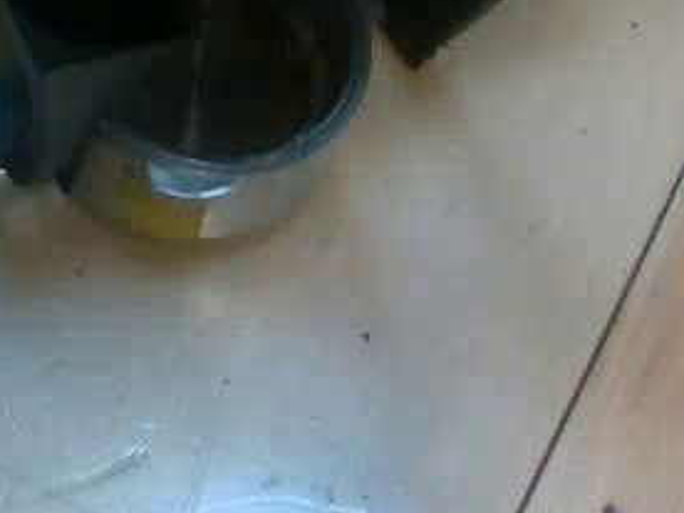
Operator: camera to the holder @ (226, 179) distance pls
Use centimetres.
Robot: 27.1 cm
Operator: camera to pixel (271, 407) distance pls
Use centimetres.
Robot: 29.9 cm
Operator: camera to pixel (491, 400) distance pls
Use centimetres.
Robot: 30.7 cm
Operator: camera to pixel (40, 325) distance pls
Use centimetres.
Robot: 29.7 cm
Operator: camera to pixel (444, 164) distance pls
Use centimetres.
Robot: 32.3 cm
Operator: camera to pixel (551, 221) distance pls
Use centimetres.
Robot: 32.3 cm
